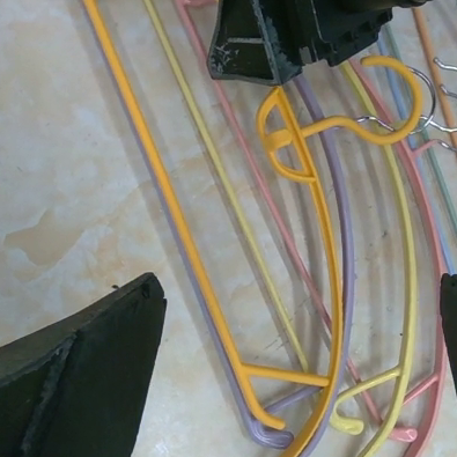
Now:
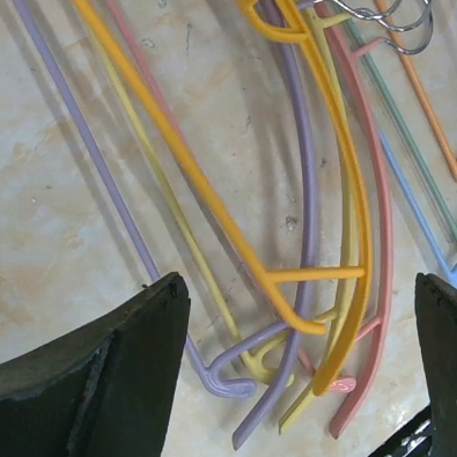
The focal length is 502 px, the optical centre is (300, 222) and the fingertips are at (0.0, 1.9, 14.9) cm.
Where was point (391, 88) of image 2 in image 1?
[449, 188]
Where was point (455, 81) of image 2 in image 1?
out of view
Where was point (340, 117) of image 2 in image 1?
[401, 201]
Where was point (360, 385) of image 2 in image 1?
[420, 437]
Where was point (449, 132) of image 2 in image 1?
out of view
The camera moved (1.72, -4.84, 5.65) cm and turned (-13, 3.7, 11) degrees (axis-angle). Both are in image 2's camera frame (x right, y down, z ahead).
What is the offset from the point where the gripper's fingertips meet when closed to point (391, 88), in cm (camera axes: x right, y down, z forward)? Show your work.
In image 1: (449, 188)
Lens distortion: small
Corrected for the turn = (449, 188) rotated by (13, -3.7, -11) degrees = (400, 46)
Parallax in y = 46 - 88 = -42 px
Pixels from centre = 46 - 222 = -176 px
Depth = (focal length × move down - pixels from centre × move ahead) / parallax = (502 × (-4.84) - (-176) × 5.65) / (-42) = (-2429.68 - (-994.4)) / (-42) = -1435.28 / (-42) = 34.2 cm
Right of the camera = (x - centre x) × depth / focal length = (391 - 300) × 34.2 / 502 = 6.2 cm
Down from the camera = (y - centre y) × depth / focal length = (88 - 222) × 34.2 / 502 = -9.1 cm
From the fingertips = (right, down, depth) - fingertips = (6.2, -9.1, 34.2) - (0.0, 1.9, 14.9) = (6.2, -11.0, 19.3) cm
Would closing now pinch that exact spot? no
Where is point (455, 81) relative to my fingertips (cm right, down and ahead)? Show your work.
In image 1: out of view, so can't triangulate
Estimated depth ≈ 35.6 cm
Right of the camera = (x - centre x) × depth / focal length = (455 - 300) × 35.6 / 502 = 11.0 cm
Down from the camera = (y - centre y) × depth / focal length = (81 - 222) × 35.6 / 502 = -10.0 cm
From the fingertips = (right, down, depth) - fingertips = (11.0, -10.0, 35.6) - (0.0, 1.9, 14.9) = (11.0, -11.9, 20.7) cm
Would closing now pinch that exact spot? no
